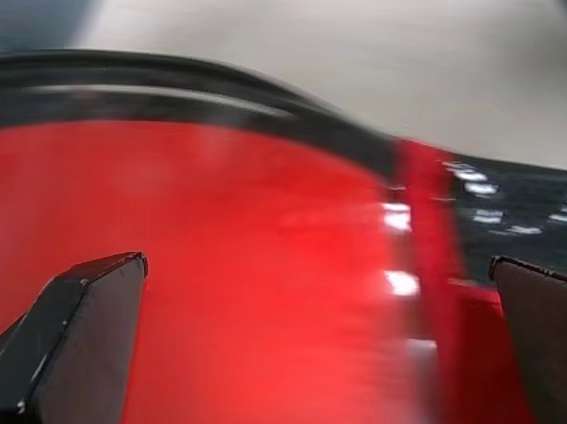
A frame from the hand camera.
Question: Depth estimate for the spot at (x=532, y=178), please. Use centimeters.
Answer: around 13.2 centimeters

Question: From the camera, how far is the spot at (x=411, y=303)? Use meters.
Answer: around 0.112 meters

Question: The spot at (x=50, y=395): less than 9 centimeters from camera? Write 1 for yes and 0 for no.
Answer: 1

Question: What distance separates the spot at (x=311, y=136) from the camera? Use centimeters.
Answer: around 14.3 centimeters

